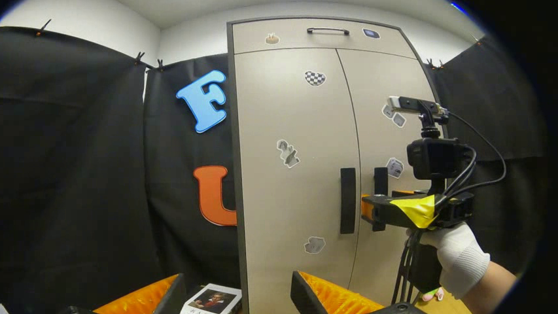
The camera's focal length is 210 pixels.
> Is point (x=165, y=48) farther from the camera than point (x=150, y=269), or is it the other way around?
point (x=165, y=48)
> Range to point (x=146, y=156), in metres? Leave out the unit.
0.852
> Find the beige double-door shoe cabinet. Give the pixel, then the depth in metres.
(x=296, y=163), 0.420 metres
